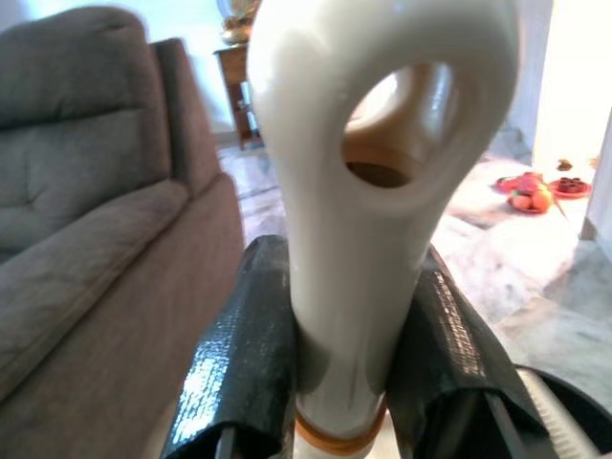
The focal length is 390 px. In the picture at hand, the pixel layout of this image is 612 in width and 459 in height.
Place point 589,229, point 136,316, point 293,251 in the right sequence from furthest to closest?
point 589,229, point 136,316, point 293,251

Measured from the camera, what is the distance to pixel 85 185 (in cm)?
87.8

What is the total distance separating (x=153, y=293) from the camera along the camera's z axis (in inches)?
33.21

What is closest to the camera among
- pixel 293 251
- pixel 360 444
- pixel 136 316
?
pixel 293 251

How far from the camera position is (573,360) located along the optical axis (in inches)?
36.63

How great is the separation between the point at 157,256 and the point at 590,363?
1.026 meters

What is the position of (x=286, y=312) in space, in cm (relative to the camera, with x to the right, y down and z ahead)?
(-0.4, 1.4, 6.7)

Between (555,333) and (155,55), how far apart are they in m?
1.220

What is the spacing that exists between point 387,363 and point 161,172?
0.942 m

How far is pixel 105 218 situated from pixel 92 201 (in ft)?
0.348

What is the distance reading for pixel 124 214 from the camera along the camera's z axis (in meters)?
0.824

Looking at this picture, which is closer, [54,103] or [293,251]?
[293,251]

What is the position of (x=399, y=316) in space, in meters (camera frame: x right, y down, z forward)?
(0.015, 0.015, 0.064)

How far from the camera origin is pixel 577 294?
1.121 metres

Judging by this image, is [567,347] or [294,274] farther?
[567,347]

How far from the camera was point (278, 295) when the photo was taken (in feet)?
0.225

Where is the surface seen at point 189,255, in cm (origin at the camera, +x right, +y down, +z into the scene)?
(-28.7, 6.7, 93.9)

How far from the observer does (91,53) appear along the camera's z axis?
2.731 ft

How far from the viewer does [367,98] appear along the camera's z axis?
6.1 centimetres

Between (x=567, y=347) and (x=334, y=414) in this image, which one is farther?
(x=567, y=347)

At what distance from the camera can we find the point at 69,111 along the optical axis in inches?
34.17

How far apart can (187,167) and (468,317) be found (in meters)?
0.992

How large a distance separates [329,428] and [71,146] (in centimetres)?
98.7
